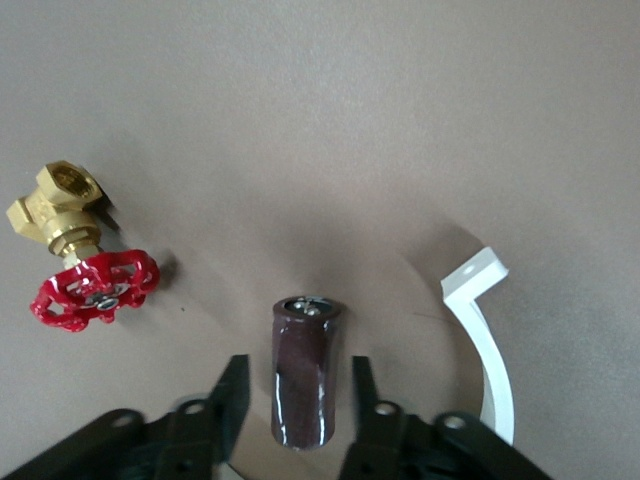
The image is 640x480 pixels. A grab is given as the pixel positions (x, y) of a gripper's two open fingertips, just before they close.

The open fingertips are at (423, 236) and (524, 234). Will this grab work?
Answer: No

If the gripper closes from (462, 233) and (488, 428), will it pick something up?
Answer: Yes

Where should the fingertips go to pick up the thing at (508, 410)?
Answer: [[435, 338], [521, 333]]

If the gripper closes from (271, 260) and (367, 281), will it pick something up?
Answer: No

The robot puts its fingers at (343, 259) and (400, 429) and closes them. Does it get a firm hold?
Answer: No

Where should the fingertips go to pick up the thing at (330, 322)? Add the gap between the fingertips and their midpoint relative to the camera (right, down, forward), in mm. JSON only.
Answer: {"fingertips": [[261, 356], [364, 368]], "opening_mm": 49, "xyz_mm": [-6, 55, 181]}

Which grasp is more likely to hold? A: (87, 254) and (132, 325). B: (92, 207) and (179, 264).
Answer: A

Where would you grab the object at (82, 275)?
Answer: [[74, 255], [158, 309]]

